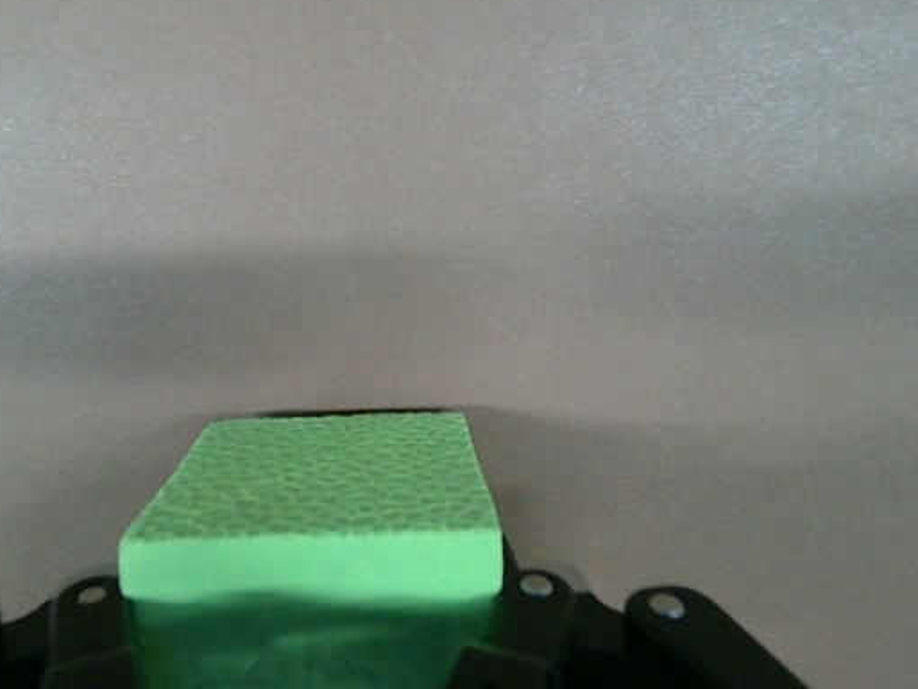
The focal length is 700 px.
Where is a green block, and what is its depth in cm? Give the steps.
Position in the image: (364, 510)
Endpoints: (144, 510), (494, 510)
Size in pixels = 494 - 144 = 350 px
Physical size ≈ 5.9 cm
Distance from the camera = focal length * physical size / size in pixels = 700 * 5.9 / 350 = 11.8 cm
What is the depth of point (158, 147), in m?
0.173
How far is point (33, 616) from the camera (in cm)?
11.3
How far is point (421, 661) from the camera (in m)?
0.109
